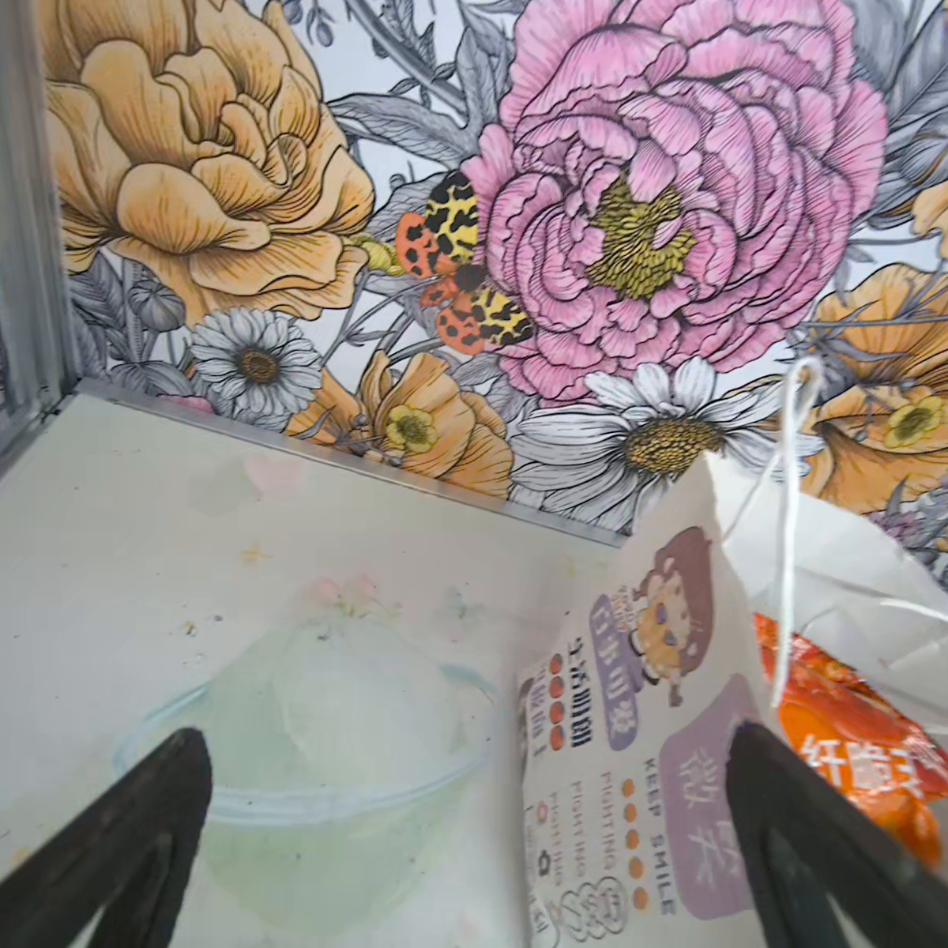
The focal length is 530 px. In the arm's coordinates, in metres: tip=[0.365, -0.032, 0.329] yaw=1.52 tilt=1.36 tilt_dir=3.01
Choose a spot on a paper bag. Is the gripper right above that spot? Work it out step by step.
Paper bag: at (641, 689)
Spot straight below the gripper: below the image
Offset right in the image ≈ 0.153 m
Offset up in the image ≈ 0.107 m
Image right, in the arm's axes = (cos(yaw), sin(yaw)) = (cos(1.52), sin(1.52)) = (0.051, 0.999)
Image up, in the arm's axes = (-sin(yaw), cos(yaw)) = (-0.999, 0.051)
Move = offset right * image right + offset up * image up = 0.153 * (0.051, 0.999) + 0.107 * (-0.999, 0.051) = (-0.099, 0.158) m
Goal = tip + move = (0.365, -0.032) + (-0.099, 0.158) = (0.266, 0.126) m
Distance to move = sqrt((-0.099)^2 + 0.158^2) = 0.186 m
Lined up (within 0.02 m)? 0.186 >= 0.02, so no
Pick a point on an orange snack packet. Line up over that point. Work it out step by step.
Orange snack packet: at (852, 735)
Spot straight below the gripper: below the image
Offset right in the image ≈ 0.194 m
Offset up in the image ≈ 0.058 m
Image right, in the arm's axes = (cos(yaw), sin(yaw)) = (cos(1.52), sin(1.52)) = (0.051, 0.999)
Image up, in the arm's axes = (-sin(yaw), cos(yaw)) = (-0.999, 0.051)
Move = offset right * image right + offset up * image up = 0.194 * (0.051, 0.999) + 0.058 * (-0.999, 0.051) = (-0.048, 0.197) m
Goal = tip + move = (0.365, -0.032) + (-0.048, 0.197) = (0.317, 0.165) m
Distance to move = sqrt((-0.048)^2 + 0.197^2) = 0.203 m
Already lined up (within 0.02 m)? 0.203 >= 0.02, so no
